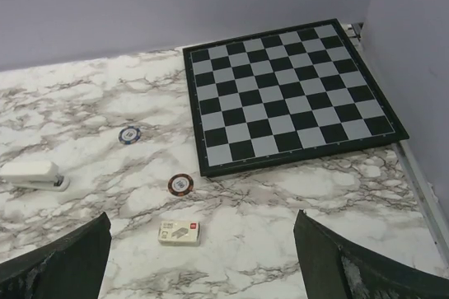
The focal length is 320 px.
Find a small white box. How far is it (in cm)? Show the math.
Location: (178, 232)
Edges: (158, 233), (199, 233)
Apparent size = 199 − 158 = 41 px
Physical size ≈ 5.7 cm
Distance = focal length × physical size ÷ apparent size = 320 × 5.7 ÷ 41 = 44.5 cm
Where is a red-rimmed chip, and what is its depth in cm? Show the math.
Location: (181, 183)
Edges: (168, 185), (193, 185)
Apparent size = 193 − 168 = 25 px
Physical size ≈ 3.9 cm
Distance = focal length × physical size ÷ apparent size = 320 × 3.9 ÷ 25 = 49.9 cm
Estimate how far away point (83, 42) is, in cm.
68.6
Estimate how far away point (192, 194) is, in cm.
49.2
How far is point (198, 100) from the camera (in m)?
0.569
